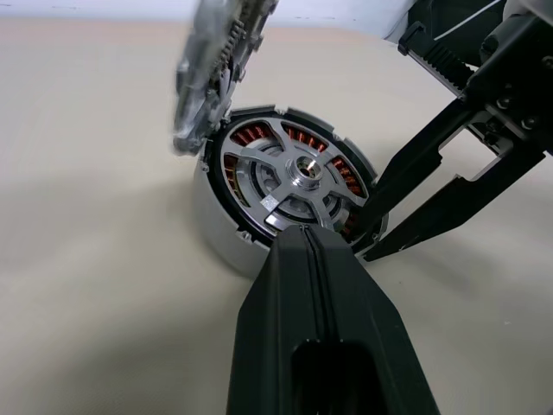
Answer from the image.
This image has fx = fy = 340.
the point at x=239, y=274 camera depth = 15.1cm
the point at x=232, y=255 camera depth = 13.9cm
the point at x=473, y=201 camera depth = 13.3cm
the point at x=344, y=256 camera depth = 7.5cm
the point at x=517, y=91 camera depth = 11.8cm
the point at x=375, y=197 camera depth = 14.7cm
